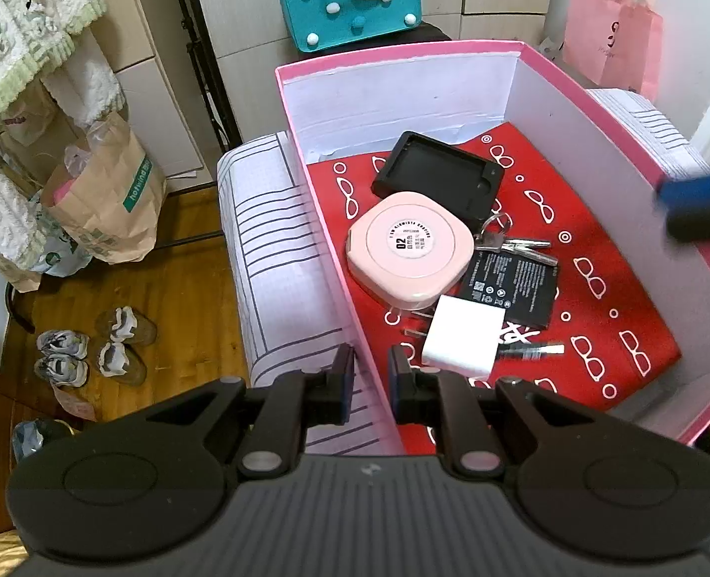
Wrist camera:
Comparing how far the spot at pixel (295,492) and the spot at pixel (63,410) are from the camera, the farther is the spot at pixel (63,410).
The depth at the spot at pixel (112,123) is 76.0 centimeters.
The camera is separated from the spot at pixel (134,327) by 94.6 centimeters.
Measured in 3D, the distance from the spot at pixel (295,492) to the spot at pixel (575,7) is 117.8 centimeters.
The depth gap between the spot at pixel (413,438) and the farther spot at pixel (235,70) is 63.0 centimeters.
